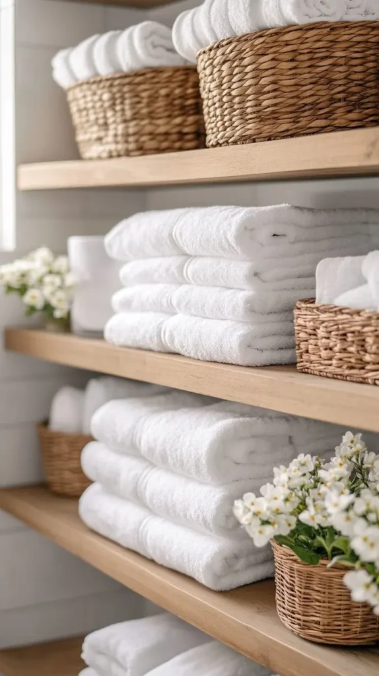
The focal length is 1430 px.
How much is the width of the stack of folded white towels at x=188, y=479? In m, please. approx. 0.30m
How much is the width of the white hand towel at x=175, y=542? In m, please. approx. 0.31m
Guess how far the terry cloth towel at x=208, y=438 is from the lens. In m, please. approx. 2.11m
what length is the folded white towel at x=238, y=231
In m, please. approx. 0.41m
